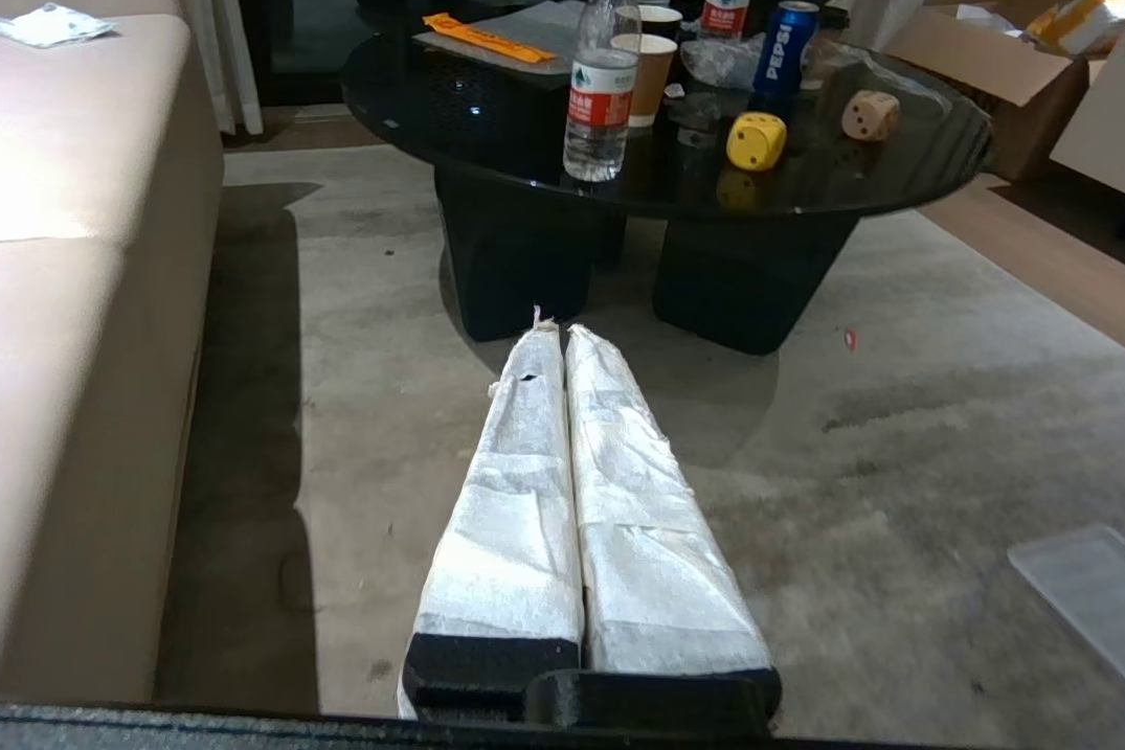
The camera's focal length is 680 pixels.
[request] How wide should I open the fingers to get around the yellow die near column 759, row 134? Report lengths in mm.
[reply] about 62 mm
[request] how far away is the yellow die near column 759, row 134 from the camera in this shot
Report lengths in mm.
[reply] about 751 mm
